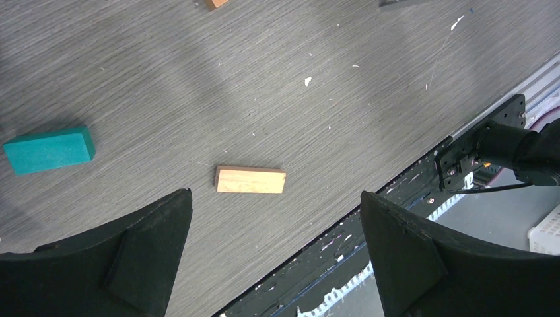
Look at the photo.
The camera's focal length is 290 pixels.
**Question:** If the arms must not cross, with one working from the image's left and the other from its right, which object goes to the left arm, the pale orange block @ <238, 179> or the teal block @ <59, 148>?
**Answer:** The teal block

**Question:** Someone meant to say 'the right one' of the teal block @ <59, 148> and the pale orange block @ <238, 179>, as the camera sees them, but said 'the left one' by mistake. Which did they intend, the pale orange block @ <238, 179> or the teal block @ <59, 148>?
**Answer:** The pale orange block

